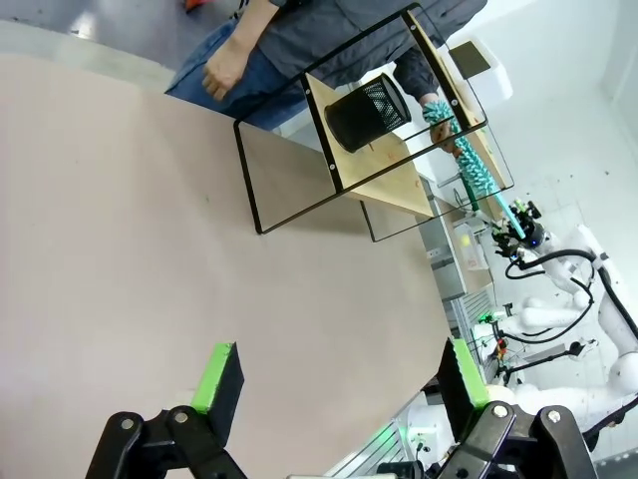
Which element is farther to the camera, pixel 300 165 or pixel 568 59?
pixel 568 59

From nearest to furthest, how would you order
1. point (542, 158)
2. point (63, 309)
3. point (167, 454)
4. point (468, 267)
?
point (167, 454) < point (63, 309) < point (468, 267) < point (542, 158)

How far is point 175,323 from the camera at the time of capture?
397mm

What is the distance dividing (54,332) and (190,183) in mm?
294

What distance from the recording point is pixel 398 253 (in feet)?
3.514

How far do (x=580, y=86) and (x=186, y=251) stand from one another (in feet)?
13.376

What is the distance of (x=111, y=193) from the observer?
1.240ft

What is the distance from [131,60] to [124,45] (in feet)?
0.322

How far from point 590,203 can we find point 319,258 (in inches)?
137.96

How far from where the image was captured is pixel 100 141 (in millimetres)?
382

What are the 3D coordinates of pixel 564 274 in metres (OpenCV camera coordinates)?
(0.704, 0.049, 0.903)

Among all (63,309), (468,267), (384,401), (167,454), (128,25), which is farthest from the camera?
(468,267)

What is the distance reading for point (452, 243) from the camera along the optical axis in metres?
2.332

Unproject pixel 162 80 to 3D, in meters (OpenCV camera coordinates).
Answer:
(-0.744, -0.809, 1.387)

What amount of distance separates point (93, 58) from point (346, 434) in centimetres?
156.0

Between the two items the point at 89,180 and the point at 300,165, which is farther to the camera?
the point at 300,165

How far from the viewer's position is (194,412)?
3.84 inches

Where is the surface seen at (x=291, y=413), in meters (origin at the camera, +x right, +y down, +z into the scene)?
(-0.051, 0.226, 0.490)

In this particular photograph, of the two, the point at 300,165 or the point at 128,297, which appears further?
the point at 300,165

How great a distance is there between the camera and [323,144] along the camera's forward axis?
49.4cm

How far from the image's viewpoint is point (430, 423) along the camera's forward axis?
39.68 inches

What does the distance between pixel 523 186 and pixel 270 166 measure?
3506 mm

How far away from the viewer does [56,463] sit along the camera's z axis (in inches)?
8.63
